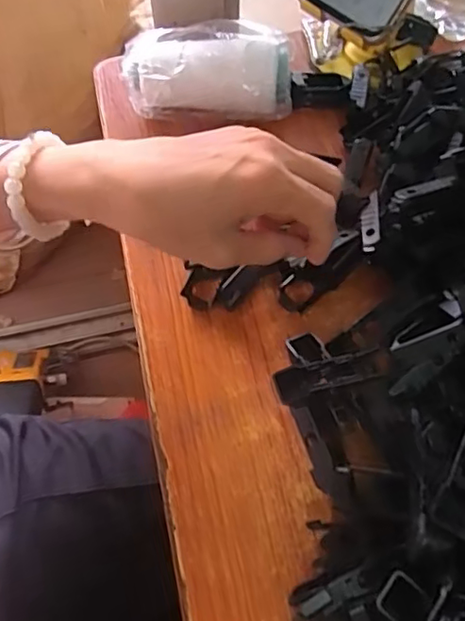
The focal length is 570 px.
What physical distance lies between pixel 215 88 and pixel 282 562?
0.294m

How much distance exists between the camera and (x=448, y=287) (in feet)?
1.067

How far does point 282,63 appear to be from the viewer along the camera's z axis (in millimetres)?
386

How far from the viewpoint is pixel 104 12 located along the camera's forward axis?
24.87 inches

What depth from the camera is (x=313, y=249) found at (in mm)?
295

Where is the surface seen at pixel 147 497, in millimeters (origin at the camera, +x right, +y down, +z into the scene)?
(-61, 134, 444)

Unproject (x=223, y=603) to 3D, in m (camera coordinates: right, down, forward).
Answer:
(-0.003, 0.136, 0.291)

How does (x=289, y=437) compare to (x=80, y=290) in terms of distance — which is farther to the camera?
(x=80, y=290)

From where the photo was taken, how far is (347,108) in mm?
418

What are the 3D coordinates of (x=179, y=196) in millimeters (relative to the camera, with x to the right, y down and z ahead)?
(-23, -51, 248)

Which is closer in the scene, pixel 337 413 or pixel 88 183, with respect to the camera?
pixel 88 183

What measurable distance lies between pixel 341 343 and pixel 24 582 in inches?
11.22

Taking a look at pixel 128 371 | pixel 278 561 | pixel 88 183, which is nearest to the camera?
pixel 88 183

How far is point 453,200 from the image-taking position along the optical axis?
330mm

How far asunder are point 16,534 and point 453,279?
0.333 m

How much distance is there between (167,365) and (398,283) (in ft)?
0.477

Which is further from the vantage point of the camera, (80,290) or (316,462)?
(80,290)

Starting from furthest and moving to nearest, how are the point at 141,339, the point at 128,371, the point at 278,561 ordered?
1. the point at 128,371
2. the point at 141,339
3. the point at 278,561

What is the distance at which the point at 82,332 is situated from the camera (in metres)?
0.975

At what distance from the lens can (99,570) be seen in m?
0.450

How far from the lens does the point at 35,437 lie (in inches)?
17.93

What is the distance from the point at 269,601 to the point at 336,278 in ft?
0.559

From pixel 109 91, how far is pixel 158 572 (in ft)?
1.207
